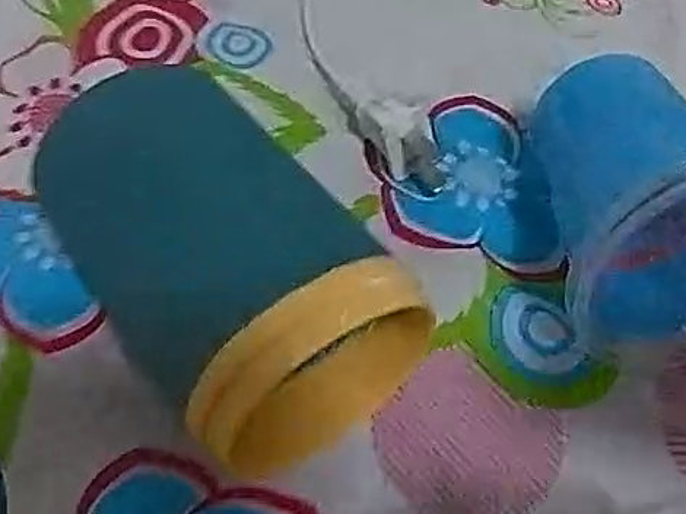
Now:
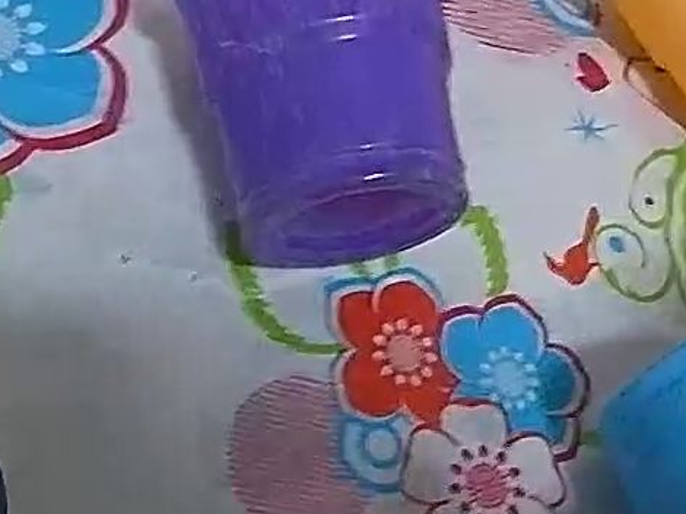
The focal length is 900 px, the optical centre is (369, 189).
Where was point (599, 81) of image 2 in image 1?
out of view
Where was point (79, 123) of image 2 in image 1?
out of view
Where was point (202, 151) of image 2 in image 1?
out of view
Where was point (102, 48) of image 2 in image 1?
out of view
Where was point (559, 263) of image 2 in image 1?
out of view
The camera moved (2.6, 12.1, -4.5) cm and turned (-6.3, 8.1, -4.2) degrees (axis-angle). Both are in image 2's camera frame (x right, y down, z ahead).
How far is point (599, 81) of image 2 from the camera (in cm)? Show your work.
Same point in image 1: out of view, so can't triangulate
Estimated depth ≈ 30.3 cm
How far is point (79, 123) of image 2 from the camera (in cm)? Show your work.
Same point in image 1: out of view, so can't triangulate
Estimated depth ≈ 22.9 cm
